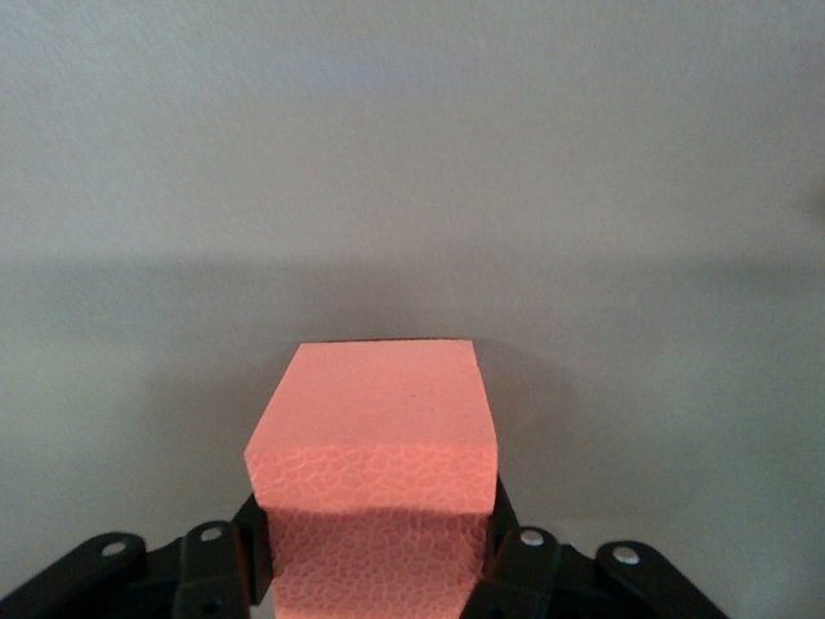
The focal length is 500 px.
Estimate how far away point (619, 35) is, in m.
0.155
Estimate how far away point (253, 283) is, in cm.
18.0
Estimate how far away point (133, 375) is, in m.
0.192
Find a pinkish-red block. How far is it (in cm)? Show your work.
Location: (370, 451)
Edges: (252, 479), (495, 479)
Size in pixels = 495 - 252 = 243 px
Physical size ~ 6.1 cm
Depth = focal length * physical size / size in pixels = 500 * 6.1 / 243 = 12.6 cm
